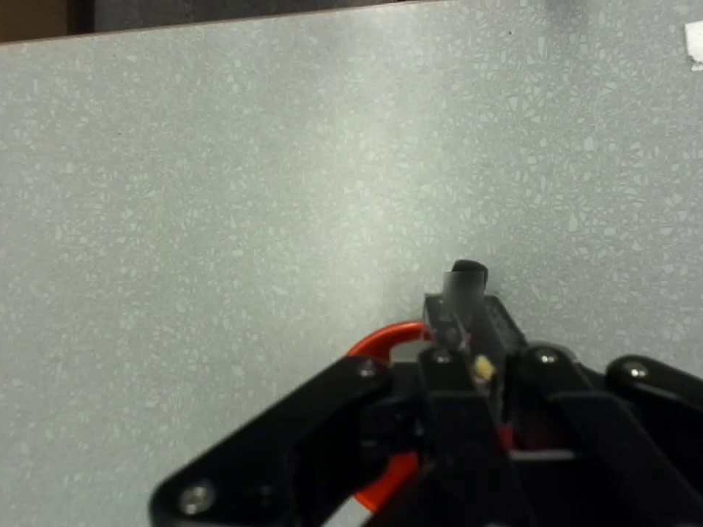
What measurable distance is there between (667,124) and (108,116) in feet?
1.106

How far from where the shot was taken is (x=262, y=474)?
9.0 centimetres

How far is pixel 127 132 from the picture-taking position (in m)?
0.353

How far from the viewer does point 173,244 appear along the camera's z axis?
1.137ft

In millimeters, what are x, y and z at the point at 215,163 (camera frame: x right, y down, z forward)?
(-85, -63, 340)

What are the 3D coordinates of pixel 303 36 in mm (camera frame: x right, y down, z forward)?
(-29, -138, 327)

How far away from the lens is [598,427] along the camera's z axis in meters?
0.094

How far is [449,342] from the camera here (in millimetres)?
136

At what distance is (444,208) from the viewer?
31.0 cm

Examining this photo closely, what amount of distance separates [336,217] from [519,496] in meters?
0.257

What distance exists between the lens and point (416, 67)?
31.3 cm

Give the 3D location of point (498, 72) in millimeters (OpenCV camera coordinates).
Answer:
(83, -109, 303)

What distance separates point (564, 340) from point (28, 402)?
0.350m

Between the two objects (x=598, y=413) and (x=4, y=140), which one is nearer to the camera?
(x=598, y=413)

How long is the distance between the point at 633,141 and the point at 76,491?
40.8 cm

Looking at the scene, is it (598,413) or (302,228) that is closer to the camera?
(598,413)

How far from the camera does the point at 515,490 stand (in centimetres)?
7.7

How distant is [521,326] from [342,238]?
0.115 meters

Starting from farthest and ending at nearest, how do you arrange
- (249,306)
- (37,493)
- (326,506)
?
(37,493) > (249,306) > (326,506)

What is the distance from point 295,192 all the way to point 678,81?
0.220m

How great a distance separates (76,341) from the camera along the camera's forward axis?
36.2 centimetres

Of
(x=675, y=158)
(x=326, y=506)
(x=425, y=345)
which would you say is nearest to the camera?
(x=326, y=506)

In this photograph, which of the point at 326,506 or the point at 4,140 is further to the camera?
the point at 4,140
